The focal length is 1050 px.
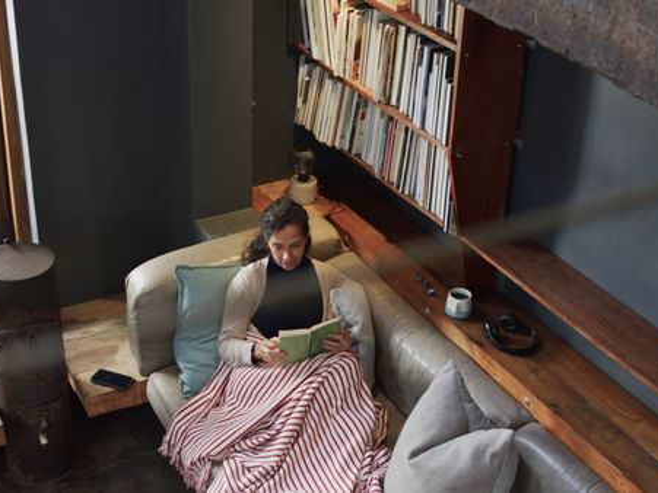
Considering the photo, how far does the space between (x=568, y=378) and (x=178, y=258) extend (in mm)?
1306

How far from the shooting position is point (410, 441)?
2.91 meters

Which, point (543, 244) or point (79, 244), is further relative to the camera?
point (79, 244)

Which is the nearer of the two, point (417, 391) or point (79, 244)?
point (417, 391)

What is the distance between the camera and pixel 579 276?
124 inches

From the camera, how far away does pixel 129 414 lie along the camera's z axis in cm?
385

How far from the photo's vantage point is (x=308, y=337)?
3.20m

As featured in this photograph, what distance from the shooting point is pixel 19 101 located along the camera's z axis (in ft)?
11.8

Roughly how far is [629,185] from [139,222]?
1.94 metres

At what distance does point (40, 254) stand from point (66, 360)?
0.49 meters

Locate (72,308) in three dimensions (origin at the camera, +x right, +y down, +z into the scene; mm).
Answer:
(-976, 236, 3990)

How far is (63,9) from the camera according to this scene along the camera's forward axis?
348cm

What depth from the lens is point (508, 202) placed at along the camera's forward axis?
338 centimetres

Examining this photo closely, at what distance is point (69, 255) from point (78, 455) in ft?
2.44

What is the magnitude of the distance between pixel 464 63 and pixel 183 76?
3.70 feet

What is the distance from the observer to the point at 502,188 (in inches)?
130

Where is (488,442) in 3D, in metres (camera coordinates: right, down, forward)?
(0.42, 0.52, 2.76)

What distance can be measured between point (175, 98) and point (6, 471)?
143 centimetres

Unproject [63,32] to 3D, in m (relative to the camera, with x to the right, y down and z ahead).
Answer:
(-0.89, -0.72, 3.52)

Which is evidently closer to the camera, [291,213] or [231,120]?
[291,213]

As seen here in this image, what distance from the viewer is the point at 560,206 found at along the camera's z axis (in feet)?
10.4
